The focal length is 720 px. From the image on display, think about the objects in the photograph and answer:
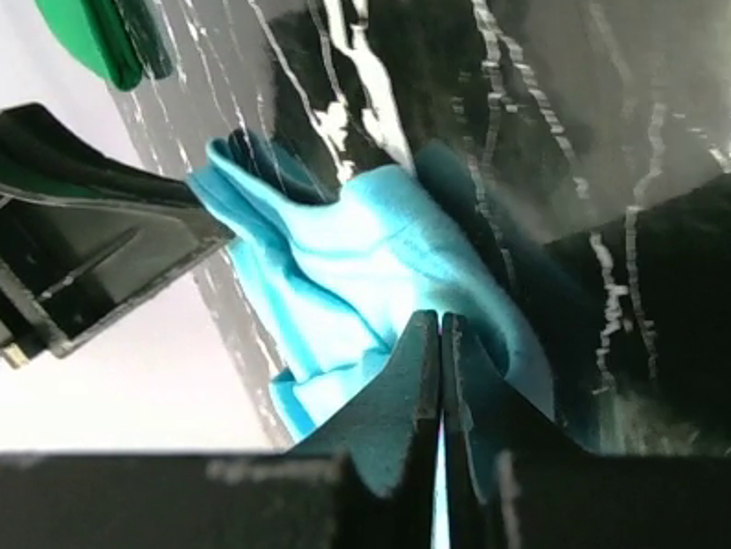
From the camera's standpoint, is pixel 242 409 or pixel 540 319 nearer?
pixel 540 319

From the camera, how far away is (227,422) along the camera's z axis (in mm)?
835

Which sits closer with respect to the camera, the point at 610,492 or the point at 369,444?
the point at 610,492

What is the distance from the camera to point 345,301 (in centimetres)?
19.9

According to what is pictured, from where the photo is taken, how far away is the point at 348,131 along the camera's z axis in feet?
0.556

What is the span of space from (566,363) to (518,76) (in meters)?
0.053

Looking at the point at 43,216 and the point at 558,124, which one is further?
the point at 43,216

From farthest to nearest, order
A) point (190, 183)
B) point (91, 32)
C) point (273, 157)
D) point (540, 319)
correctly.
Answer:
point (91, 32) → point (190, 183) → point (273, 157) → point (540, 319)

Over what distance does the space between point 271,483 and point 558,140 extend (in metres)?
0.076

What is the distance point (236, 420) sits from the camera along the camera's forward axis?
838 millimetres

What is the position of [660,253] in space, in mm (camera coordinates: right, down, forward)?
(38, -3, 90)

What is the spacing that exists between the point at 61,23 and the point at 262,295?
30.6 cm

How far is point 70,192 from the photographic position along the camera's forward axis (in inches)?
11.49

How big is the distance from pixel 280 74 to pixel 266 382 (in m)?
0.418

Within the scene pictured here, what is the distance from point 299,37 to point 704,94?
117 millimetres

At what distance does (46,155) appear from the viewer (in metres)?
0.311

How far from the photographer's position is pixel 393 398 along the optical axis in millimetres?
97

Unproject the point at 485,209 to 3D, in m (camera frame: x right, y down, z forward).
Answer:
(0.021, -0.012, 0.127)

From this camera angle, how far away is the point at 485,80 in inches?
4.25

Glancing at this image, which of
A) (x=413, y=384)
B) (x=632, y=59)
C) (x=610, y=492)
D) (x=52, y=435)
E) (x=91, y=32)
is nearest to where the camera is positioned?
(x=610, y=492)

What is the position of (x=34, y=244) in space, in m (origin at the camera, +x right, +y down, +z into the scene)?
(-0.131, -0.013, 0.303)

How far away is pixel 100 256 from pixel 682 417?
0.249 m

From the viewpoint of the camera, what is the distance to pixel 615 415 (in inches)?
4.68
